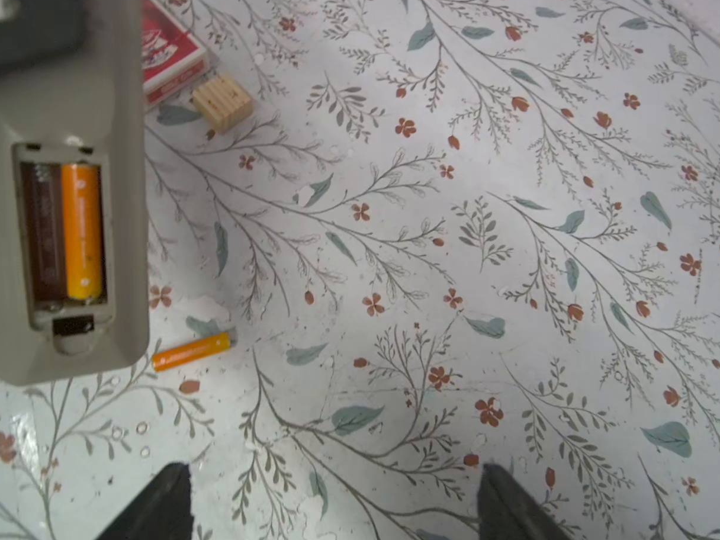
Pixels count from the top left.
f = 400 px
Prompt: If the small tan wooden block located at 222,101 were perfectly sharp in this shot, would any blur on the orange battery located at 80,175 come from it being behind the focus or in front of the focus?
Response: in front of the focus

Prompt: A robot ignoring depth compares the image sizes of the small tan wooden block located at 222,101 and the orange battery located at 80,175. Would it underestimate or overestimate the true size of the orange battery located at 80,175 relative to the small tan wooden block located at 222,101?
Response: overestimate

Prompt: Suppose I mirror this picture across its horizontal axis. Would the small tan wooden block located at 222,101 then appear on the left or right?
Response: left

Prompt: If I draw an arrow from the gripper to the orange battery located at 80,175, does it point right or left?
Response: left

